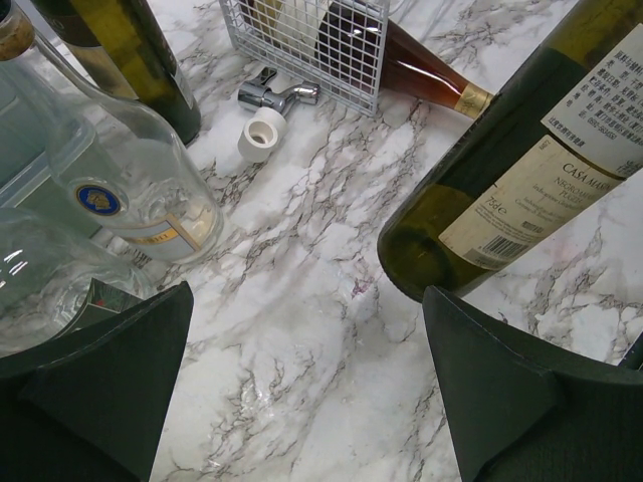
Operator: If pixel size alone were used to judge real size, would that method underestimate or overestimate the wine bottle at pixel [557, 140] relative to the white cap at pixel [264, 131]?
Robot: overestimate
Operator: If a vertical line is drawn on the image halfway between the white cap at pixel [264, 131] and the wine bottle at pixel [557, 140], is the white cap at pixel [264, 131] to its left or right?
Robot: left
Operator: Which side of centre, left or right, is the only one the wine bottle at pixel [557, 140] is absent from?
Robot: left
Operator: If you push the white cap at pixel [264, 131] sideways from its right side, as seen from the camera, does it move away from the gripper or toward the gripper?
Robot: away from the gripper
